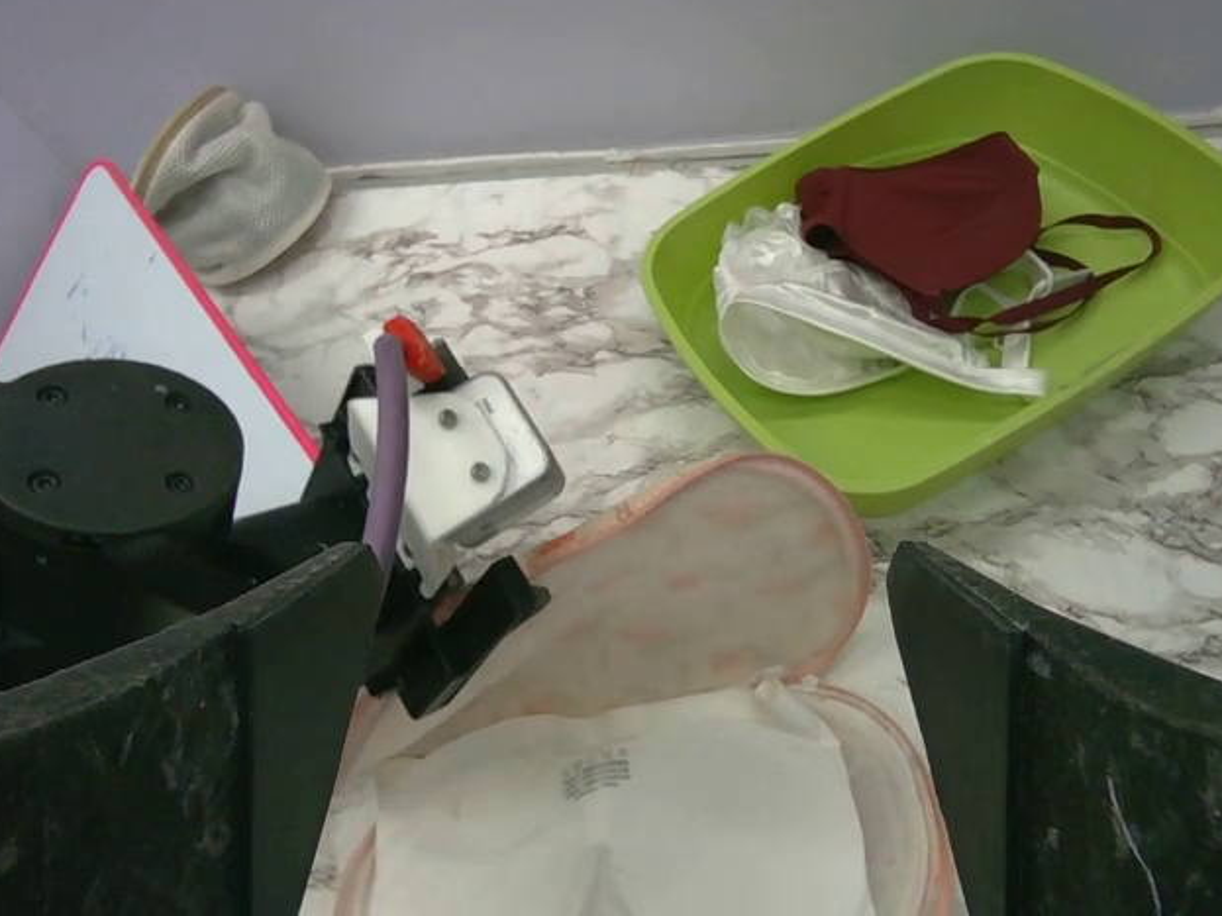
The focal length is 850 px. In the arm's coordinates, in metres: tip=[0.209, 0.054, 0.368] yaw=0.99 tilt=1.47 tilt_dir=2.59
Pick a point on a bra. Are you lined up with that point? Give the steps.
Bra: at (634, 809)
Where the gripper would land if lowered vertically: (788, 853)
Offset right in the picture ≈ -0.074 m
Offset up in the picture ≈ 0.020 m
Picture right, in the arm's axes = (cos(yaw), sin(yaw)) = (cos(0.99), sin(0.99)) = (0.549, 0.836)
Picture up, in the arm's axes = (-sin(yaw), cos(yaw)) = (-0.836, 0.549)
Move = offset right * picture right + offset up * picture up = -0.074 * (0.549, 0.836) + 0.020 * (-0.836, 0.549) = (-0.057, -0.051) m
New position = tip + move = (0.209, 0.054) + (-0.057, -0.051) = (0.152, 0.003) m
Length of the move = sqrt((-0.057)^2 + (-0.051)^2) = 0.076 m
Lined up (within 0.02 m)? 0.076 >= 0.02, so no
